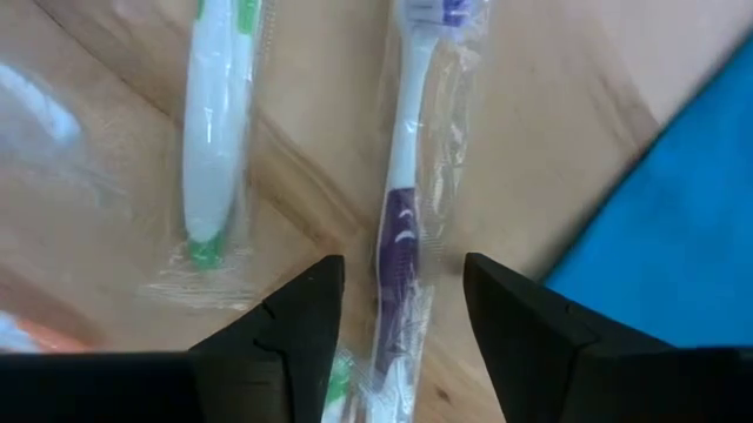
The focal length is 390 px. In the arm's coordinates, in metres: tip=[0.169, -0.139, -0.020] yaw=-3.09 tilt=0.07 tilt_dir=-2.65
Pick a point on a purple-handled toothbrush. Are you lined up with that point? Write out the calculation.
Purple-handled toothbrush: at (400, 223)
Going straight down, the gripper lands at: (410, 273)
Error right in the image ≈ -0.005 m
Error up in the image ≈ 0.019 m
Image right, in the arm's axes = (cos(yaw), sin(yaw)) = (cos(-3.09), sin(-3.09)) = (-0.999, -0.052)
Image up, in the arm's axes = (-sin(yaw), cos(yaw)) = (0.052, -0.999)
Move = error right × image right + error up × image up = -0.005 × (-0.999, -0.052) + 0.019 × (0.052, -0.999) = (0.006, -0.019) m
Goal = tip + move = (0.169, -0.139) + (0.006, -0.019) = (0.175, -0.158) m
Distance to move = √(0.006² + (-0.019)²) = 0.01992 m
Lined up (within 0.02 m)? 0.01992 < 0.02, so yes
